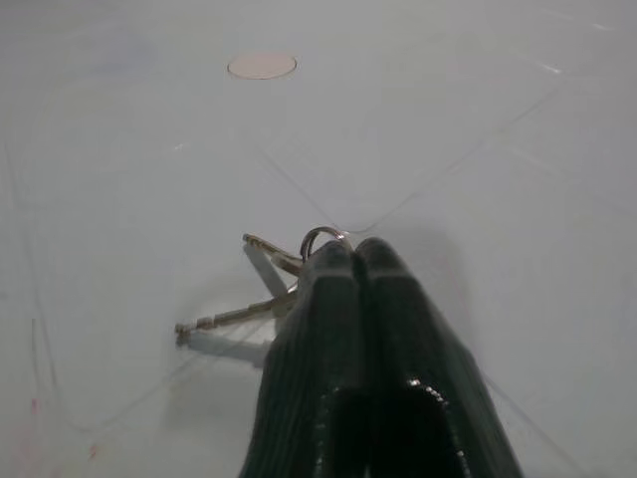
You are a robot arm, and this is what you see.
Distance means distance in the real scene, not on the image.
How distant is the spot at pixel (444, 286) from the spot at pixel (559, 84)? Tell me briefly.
About 191 mm, straight-line.

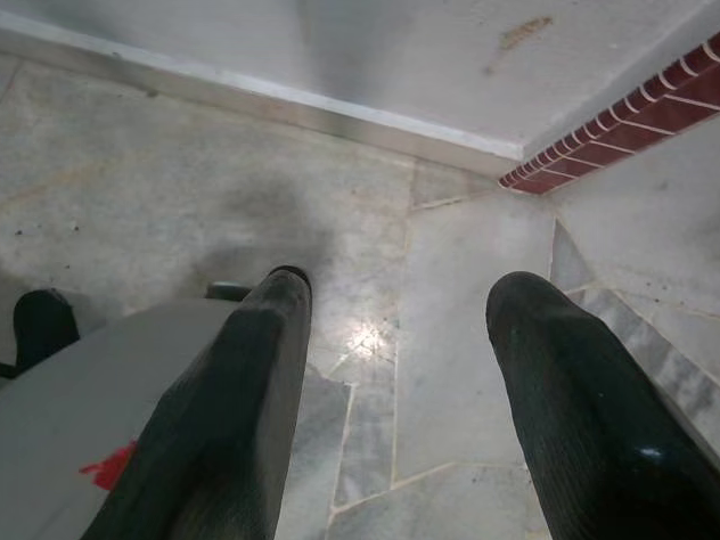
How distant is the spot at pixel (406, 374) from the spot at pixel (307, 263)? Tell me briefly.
About 205 mm, straight-line.

